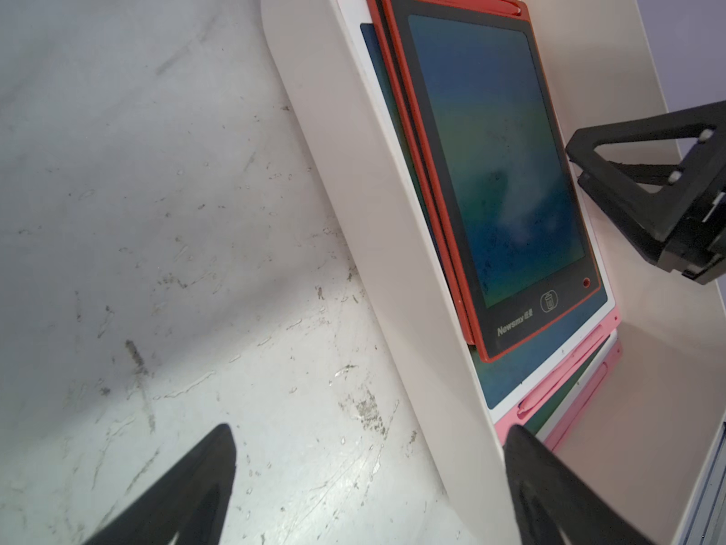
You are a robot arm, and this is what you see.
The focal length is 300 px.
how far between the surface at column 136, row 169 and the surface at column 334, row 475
0.168m
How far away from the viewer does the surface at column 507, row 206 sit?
0.195m
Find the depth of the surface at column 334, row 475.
0.164m
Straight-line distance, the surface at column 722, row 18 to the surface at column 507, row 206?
0.288m
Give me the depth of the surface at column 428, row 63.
0.176m
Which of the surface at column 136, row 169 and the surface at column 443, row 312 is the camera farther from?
The surface at column 136, row 169
